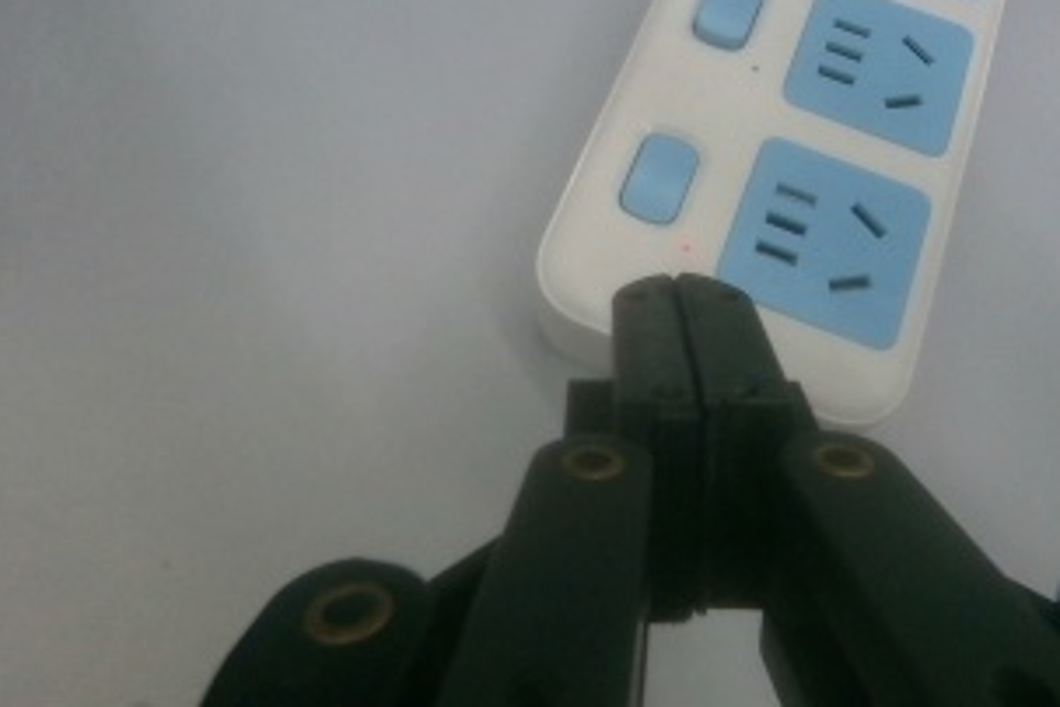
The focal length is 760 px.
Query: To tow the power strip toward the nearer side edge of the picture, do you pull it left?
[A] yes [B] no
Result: [B] no
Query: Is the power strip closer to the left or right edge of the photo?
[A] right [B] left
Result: [A] right
